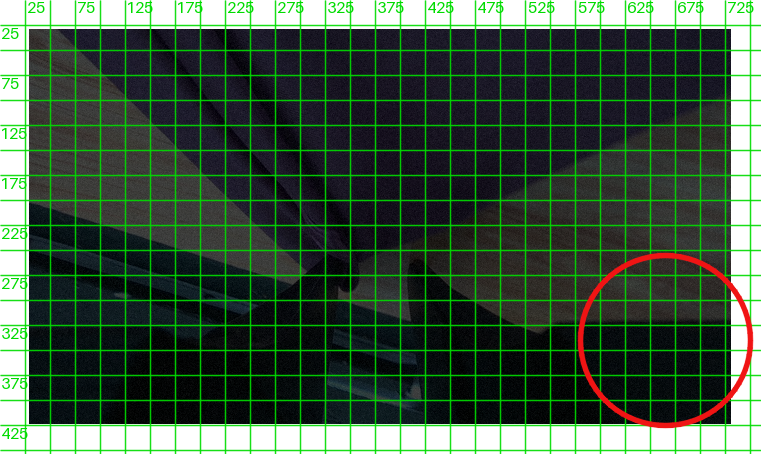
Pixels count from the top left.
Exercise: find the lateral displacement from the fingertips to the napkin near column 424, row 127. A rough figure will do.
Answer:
right by 17 mm
